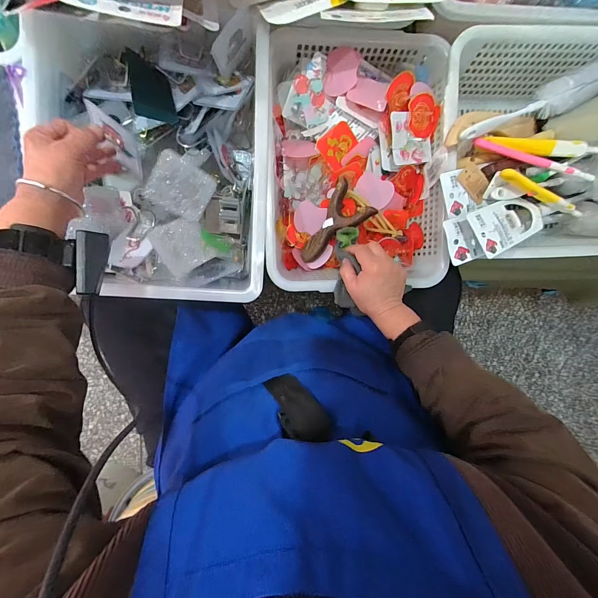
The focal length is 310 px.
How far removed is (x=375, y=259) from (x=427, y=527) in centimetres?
32.8

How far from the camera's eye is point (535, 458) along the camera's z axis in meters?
0.271

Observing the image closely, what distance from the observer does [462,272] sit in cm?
135.5

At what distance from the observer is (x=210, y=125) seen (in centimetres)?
47.9

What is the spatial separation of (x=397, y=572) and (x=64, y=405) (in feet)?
0.912

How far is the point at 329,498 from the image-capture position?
18.8 centimetres

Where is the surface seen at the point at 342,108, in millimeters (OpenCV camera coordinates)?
(69, -302, 489)

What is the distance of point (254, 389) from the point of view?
0.365 m

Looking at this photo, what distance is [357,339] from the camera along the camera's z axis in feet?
1.640

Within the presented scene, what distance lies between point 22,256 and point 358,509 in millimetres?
345

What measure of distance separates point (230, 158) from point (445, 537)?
52.4 centimetres

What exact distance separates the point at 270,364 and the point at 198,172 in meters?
0.302

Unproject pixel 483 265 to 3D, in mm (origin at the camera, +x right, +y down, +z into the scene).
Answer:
(755, -138, 1264)

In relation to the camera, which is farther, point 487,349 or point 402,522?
point 487,349

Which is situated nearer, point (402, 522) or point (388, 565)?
point (388, 565)

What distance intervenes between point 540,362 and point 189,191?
1.284 metres

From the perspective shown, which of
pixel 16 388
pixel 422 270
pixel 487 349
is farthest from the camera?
pixel 487 349

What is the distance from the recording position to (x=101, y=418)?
1003 millimetres

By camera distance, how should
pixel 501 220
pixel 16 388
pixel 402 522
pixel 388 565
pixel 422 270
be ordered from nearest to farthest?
1. pixel 388 565
2. pixel 402 522
3. pixel 16 388
4. pixel 501 220
5. pixel 422 270

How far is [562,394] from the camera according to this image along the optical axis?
1.089 m

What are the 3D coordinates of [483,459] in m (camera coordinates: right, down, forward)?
(0.180, 0.157, 0.301)

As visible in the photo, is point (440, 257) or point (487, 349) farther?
point (487, 349)

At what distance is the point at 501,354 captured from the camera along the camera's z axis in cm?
110.1
